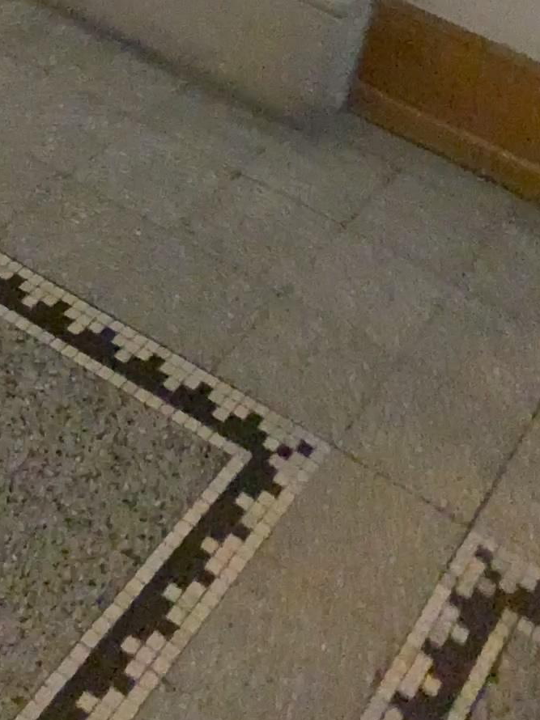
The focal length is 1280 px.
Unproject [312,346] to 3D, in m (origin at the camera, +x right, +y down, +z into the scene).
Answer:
(0.06, -0.02, 1.85)

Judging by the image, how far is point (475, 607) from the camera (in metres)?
1.60

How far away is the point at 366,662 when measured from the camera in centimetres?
153

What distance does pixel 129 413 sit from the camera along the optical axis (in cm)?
171

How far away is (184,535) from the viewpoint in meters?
1.60

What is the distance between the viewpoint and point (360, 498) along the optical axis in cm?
169

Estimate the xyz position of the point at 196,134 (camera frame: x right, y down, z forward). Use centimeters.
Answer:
(-12, -38, 215)

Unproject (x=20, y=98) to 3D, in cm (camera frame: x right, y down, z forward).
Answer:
(-42, -44, 214)

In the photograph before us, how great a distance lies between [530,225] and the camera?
2.14m

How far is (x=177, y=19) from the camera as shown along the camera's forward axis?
7.16 feet

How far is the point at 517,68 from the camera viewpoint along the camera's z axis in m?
2.07

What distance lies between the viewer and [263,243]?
1992 millimetres
